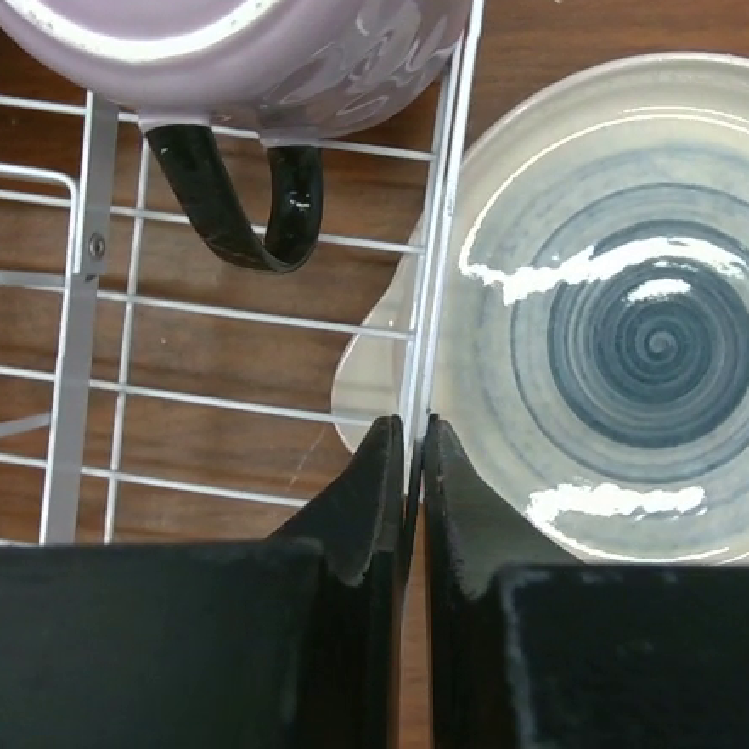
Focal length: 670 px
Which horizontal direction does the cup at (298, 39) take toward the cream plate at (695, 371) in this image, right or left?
right
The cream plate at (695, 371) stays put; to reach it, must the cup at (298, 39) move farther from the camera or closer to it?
farther
